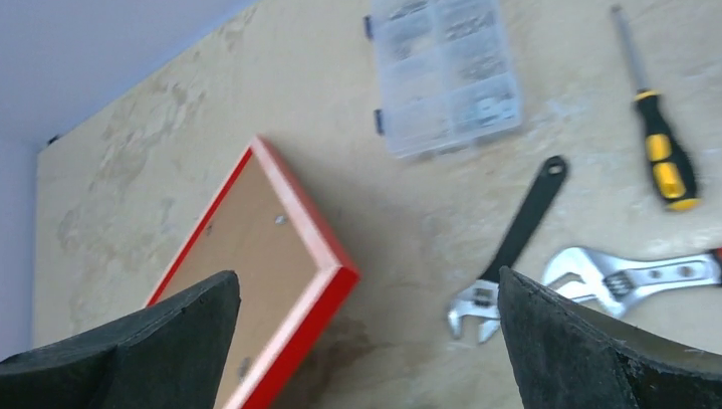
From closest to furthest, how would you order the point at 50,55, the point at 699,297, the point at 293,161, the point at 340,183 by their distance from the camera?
the point at 699,297
the point at 340,183
the point at 293,161
the point at 50,55

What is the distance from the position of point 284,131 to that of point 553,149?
12.87 inches

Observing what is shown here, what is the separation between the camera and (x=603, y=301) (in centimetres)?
34.5

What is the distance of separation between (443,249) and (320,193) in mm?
166

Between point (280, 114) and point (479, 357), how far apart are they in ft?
1.254

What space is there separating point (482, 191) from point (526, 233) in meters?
0.061

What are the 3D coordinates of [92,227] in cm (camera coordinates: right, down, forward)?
(-44.5, 3.8, 72.9)

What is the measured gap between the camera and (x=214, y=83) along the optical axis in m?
0.654

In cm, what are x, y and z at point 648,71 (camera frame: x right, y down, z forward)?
(25.5, -11.7, 37.7)

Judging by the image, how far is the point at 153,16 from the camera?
65.5 cm

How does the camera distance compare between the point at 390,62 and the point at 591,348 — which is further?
the point at 390,62

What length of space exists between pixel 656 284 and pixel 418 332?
210mm

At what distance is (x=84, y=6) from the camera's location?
61.7 cm

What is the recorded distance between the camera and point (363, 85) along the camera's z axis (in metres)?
0.522

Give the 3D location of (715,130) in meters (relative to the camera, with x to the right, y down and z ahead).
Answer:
(0.289, -0.061, 0.345)

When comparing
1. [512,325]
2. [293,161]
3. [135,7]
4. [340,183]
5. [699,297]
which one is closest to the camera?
[512,325]

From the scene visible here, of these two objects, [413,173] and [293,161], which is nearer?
[413,173]

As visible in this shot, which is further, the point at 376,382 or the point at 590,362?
the point at 376,382

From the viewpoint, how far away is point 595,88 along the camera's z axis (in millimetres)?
395

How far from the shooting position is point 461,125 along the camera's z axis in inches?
16.27

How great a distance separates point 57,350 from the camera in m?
0.078

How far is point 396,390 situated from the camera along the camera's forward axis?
42.9cm

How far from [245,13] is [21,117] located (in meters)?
0.483
